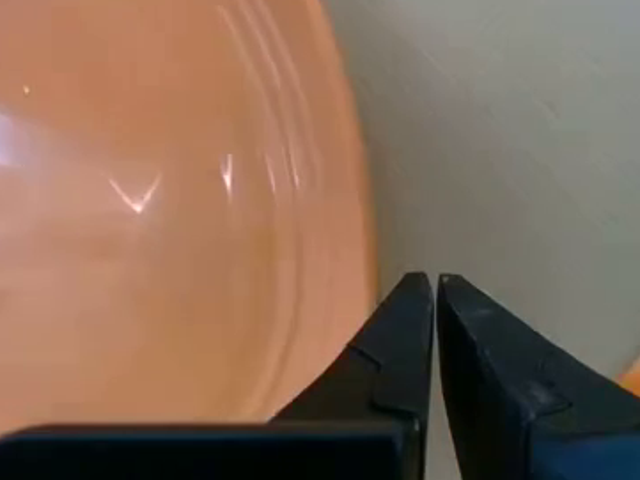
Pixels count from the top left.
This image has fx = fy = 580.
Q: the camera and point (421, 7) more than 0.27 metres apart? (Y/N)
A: N.
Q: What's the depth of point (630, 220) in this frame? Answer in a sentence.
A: Point (630, 220) sits 0.118 metres from the camera.
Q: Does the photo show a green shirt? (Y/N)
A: N.
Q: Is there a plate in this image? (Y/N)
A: Y.
